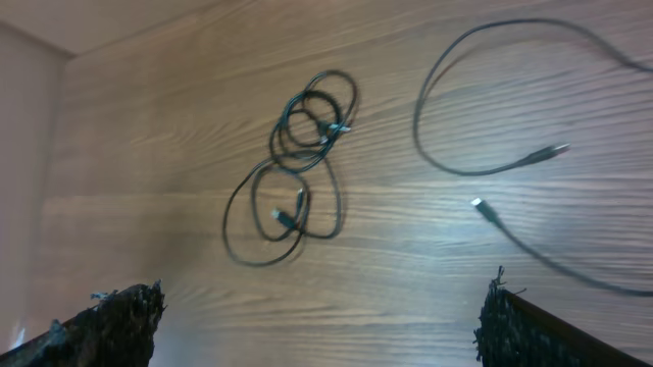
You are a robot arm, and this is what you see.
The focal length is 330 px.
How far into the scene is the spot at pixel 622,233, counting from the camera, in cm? Somewhere near 32.3 centimetres.
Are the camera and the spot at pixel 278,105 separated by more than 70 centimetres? nope
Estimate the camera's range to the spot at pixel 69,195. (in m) It's 0.793 metres away.
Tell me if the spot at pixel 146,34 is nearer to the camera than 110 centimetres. yep
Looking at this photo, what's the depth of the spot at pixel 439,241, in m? Estimated at 0.400 metres.
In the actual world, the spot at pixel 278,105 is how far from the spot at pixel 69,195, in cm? Around 61.5 centimetres.
